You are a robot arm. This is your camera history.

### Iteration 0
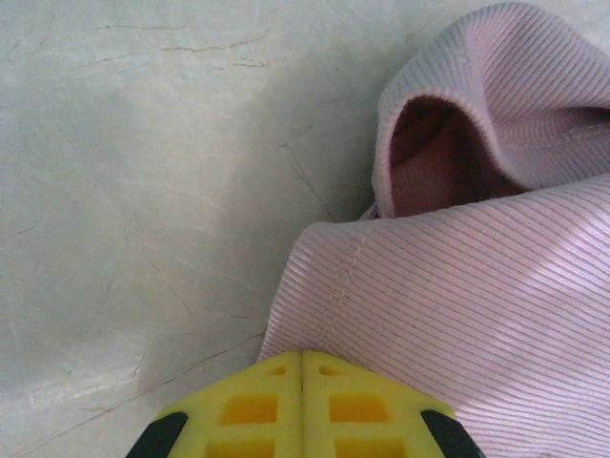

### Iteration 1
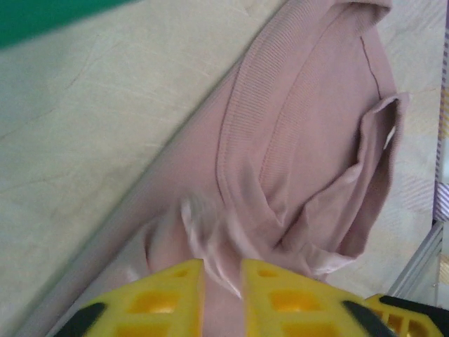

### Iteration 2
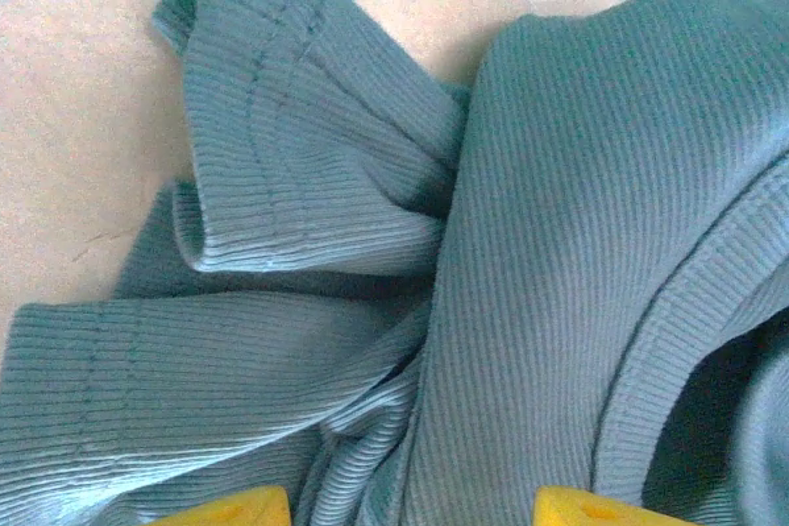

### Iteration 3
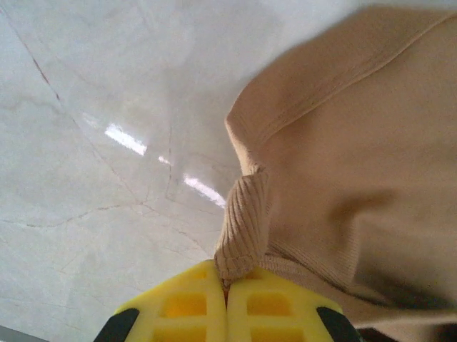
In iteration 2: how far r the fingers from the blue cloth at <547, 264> 5.3 cm.
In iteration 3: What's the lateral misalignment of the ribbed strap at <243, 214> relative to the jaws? 0.5 cm right.
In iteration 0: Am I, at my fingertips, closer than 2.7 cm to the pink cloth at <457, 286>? No.
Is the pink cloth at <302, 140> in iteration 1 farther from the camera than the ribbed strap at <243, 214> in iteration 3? Yes.
